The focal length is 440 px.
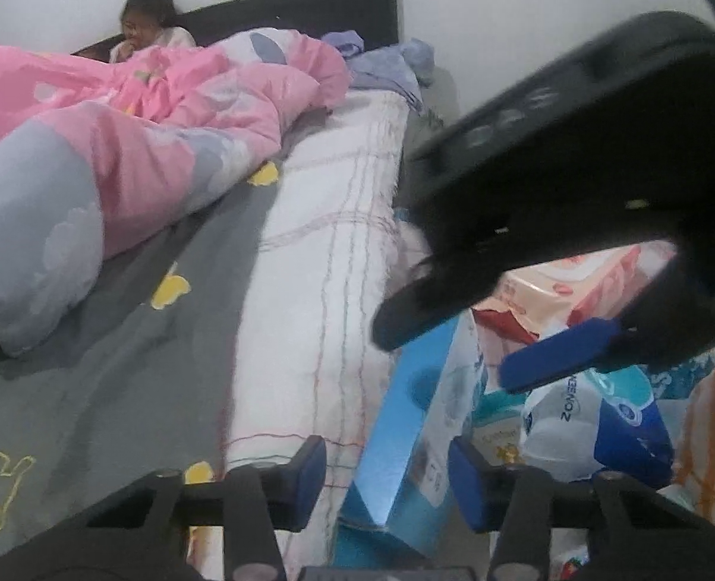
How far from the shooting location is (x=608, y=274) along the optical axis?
31.6 centimetres

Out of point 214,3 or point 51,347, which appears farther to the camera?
point 214,3

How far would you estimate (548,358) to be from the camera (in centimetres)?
15.8

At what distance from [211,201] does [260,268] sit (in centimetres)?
19.6

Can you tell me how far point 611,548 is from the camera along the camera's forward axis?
2.19 inches

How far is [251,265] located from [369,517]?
0.266m

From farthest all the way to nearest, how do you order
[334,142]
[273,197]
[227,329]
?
1. [334,142]
2. [273,197]
3. [227,329]

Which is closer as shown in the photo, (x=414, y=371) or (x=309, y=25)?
(x=414, y=371)

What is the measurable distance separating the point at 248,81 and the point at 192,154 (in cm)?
35.6

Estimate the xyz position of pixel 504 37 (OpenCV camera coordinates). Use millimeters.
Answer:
(542, -1000, 1455)

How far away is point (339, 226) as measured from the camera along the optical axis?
0.377 m

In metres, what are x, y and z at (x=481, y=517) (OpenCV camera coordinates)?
(0.029, 0.053, 0.091)

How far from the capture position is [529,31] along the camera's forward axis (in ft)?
4.658

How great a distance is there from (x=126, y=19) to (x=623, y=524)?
1.959 metres

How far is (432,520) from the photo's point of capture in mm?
182

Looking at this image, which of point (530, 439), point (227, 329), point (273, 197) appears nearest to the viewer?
point (530, 439)

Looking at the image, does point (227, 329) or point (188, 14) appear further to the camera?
point (188, 14)

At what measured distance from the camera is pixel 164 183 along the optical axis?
1.447 feet

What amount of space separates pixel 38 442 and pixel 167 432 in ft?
0.359

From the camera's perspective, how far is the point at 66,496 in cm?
18.4

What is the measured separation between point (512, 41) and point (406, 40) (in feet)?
1.340

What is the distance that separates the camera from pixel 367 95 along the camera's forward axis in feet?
3.473

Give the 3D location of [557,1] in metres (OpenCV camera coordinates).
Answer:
(0.733, -1.150, 1.322)
